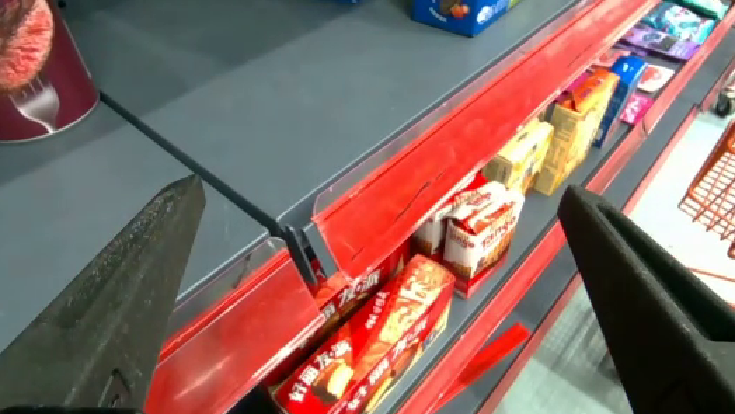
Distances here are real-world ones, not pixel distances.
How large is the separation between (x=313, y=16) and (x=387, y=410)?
439 mm

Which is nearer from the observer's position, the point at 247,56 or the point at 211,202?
the point at 211,202

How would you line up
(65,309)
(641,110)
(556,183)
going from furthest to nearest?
(641,110), (556,183), (65,309)

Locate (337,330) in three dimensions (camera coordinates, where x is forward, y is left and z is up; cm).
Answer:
(56.4, 3.9, -14.9)

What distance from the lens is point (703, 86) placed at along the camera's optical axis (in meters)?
1.618

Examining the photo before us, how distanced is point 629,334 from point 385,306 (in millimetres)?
439

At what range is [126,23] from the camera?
0.341m

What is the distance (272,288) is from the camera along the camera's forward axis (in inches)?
7.68

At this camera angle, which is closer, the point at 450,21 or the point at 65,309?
the point at 65,309

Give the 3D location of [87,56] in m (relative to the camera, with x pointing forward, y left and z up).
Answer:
(0.308, 0.186, 0.099)

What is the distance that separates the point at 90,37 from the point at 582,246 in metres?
0.347

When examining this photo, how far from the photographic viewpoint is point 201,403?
17.7cm

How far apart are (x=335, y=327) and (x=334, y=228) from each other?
37.4cm

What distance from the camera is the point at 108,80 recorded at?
290 mm

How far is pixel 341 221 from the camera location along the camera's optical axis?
21.8cm

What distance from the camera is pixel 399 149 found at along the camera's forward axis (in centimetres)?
24.6

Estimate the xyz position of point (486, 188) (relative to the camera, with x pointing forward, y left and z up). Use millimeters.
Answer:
(619, -149, 22)

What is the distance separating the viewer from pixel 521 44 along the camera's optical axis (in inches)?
12.54

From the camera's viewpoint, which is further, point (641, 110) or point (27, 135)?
point (641, 110)

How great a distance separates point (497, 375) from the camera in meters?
0.971

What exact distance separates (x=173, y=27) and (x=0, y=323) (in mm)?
240

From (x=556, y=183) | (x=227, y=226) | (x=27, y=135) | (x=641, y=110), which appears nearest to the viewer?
(x=227, y=226)

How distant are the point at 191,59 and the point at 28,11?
0.322ft
